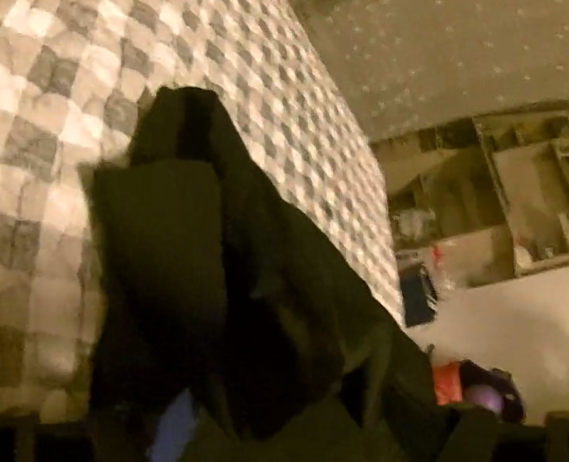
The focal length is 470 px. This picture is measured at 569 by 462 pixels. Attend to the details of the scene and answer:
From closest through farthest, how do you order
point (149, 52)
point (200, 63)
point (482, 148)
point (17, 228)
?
1. point (17, 228)
2. point (149, 52)
3. point (200, 63)
4. point (482, 148)

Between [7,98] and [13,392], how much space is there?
0.081m

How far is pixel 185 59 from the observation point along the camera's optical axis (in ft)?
0.701

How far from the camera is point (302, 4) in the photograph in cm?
182.8

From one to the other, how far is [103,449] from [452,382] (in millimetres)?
1744

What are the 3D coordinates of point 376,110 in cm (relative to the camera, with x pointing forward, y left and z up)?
(226.4, -45.4, 60.4)

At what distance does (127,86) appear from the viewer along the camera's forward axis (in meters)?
0.165

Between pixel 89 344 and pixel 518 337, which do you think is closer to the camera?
pixel 89 344

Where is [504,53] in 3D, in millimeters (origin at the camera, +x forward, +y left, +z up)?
(1934, -1021, 856)

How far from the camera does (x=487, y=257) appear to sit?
6.735 feet

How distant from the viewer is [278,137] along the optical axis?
31.7 cm

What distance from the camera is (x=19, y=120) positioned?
0.385 feet

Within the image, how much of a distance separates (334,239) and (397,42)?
72.85 inches

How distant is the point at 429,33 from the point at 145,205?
207.7 cm

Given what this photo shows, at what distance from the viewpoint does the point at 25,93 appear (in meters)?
0.121

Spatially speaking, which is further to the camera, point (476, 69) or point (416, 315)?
point (476, 69)

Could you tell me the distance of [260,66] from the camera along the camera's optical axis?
0.319 metres

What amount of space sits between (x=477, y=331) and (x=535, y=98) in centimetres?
124.4

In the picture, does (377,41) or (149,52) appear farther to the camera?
(377,41)

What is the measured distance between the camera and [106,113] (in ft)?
0.501

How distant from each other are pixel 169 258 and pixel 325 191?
26.4 centimetres

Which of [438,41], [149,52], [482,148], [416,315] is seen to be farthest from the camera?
[482,148]

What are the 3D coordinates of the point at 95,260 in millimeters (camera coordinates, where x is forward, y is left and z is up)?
(134, 57, -8)
